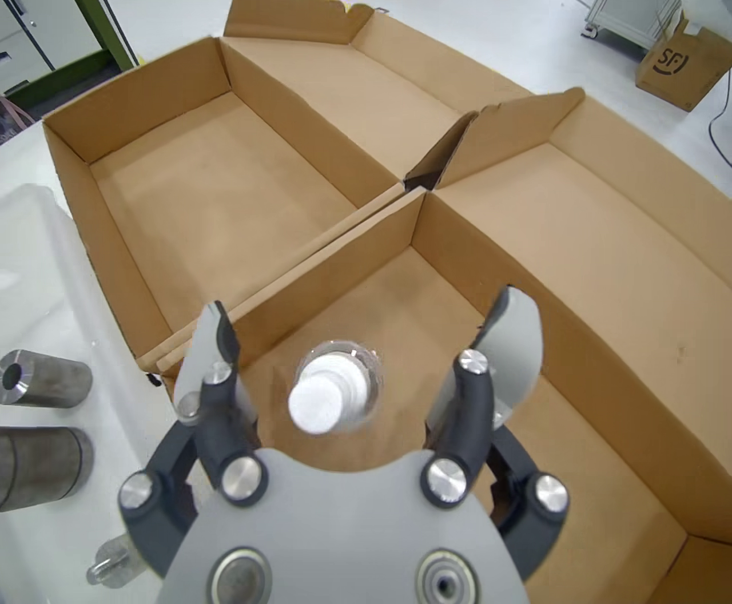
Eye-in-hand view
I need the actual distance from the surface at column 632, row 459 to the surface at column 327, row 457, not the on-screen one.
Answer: About 217 millimetres apart.
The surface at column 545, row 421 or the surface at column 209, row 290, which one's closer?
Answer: The surface at column 545, row 421.
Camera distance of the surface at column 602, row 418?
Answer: About 178 millimetres from the camera.
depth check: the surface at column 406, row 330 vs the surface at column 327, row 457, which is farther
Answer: The surface at column 406, row 330, I'd say.
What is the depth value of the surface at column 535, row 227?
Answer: Roughly 195 millimetres from the viewpoint.
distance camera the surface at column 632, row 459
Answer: It's 172 millimetres away.
